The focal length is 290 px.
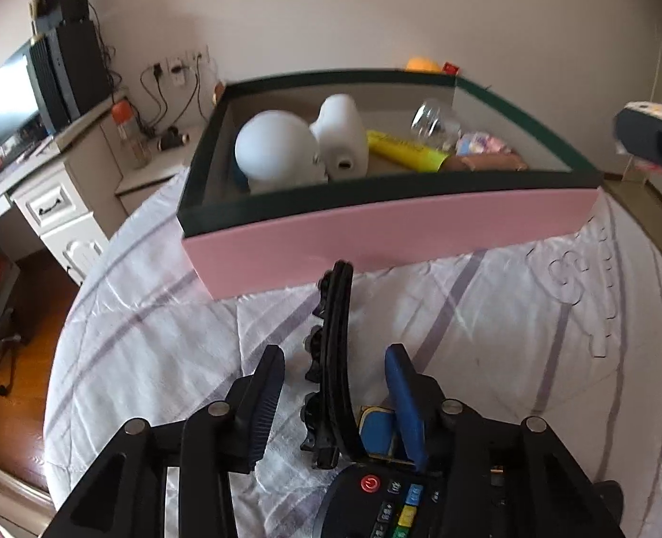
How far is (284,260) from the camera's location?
13.6 centimetres

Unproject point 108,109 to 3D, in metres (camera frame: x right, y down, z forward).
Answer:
(-0.769, -0.561, 0.679)

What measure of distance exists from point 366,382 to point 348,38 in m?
1.215

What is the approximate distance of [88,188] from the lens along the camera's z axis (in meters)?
0.617

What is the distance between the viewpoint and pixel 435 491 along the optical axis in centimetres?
7.6

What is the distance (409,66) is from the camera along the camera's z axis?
90.3 cm

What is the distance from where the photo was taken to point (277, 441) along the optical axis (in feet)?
0.325

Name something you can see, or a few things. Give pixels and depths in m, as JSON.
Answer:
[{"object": "bed", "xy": [504, 326], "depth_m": 0.129}, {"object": "black hair clip", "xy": [334, 344], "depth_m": 0.112}, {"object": "remote control", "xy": [376, 525], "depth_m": 0.070}]

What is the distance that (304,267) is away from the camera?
142 mm

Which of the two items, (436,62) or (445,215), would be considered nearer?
(445,215)

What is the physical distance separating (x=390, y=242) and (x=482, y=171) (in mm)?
59

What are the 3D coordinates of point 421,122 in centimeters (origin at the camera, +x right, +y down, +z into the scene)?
(7.6, -12.2, 21.5)

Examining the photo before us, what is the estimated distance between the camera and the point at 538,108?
46.92 inches

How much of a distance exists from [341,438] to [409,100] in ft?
1.130

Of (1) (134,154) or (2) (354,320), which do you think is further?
(1) (134,154)

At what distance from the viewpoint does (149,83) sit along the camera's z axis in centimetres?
80.7

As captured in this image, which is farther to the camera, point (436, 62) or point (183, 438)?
point (436, 62)

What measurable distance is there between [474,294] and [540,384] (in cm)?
6.1
